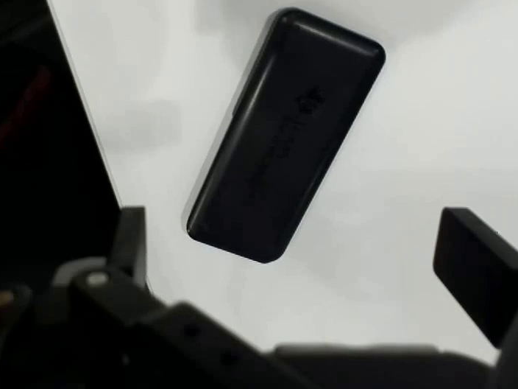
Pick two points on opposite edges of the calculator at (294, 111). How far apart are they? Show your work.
Physical size ≈ 19.1 cm
Opposite edges: (234, 252), (333, 23)
Apparent size = √((333 − 234)² + (252 − 23)²) = 249 px
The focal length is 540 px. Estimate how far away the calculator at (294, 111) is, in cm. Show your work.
Depth = focal length × physical size / apparent size = 540 × 19.1 / 249 = 41.4 cm
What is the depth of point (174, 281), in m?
0.47
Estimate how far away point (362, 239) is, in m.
0.45
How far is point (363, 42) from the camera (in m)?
0.38
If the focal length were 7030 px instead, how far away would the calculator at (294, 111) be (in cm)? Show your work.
Depth = focal length × physical size / apparent size = 7030 × 19.1 / 249 = 539.2 cm
